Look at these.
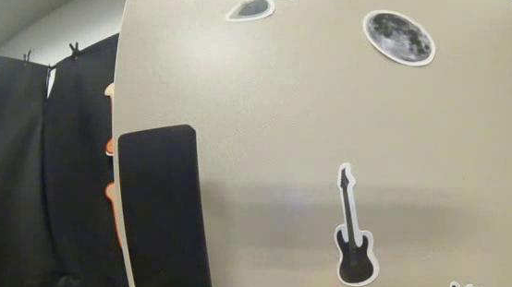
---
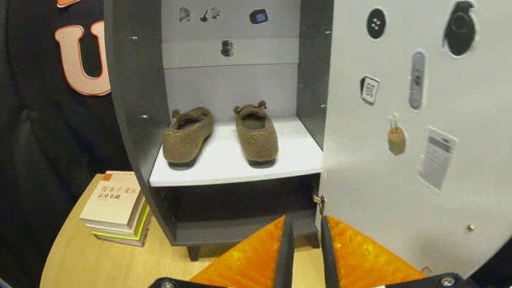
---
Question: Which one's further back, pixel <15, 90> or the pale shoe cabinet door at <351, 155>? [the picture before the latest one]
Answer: Pixel <15, 90> sits farther back.

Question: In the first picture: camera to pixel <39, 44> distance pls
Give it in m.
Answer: Its depth is about 1.035 metres.

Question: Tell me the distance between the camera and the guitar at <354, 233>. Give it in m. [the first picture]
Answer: 0.139 metres.

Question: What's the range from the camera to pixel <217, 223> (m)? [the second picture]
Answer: Maybe 0.609 metres.

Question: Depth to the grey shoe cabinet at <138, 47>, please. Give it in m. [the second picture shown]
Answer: The camera is 0.429 metres from the grey shoe cabinet at <138, 47>.

